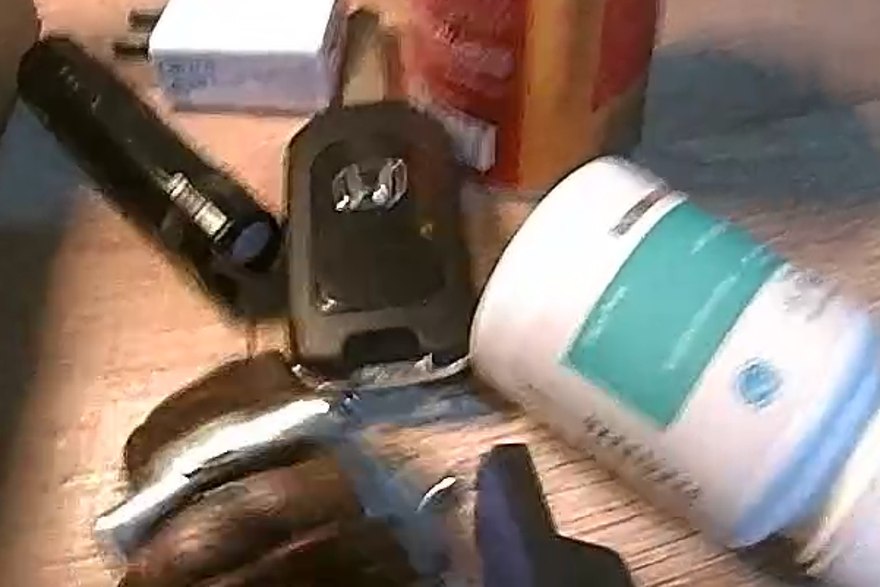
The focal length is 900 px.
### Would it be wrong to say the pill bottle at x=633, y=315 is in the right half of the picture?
no

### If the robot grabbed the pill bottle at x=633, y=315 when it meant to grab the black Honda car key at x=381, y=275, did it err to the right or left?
right

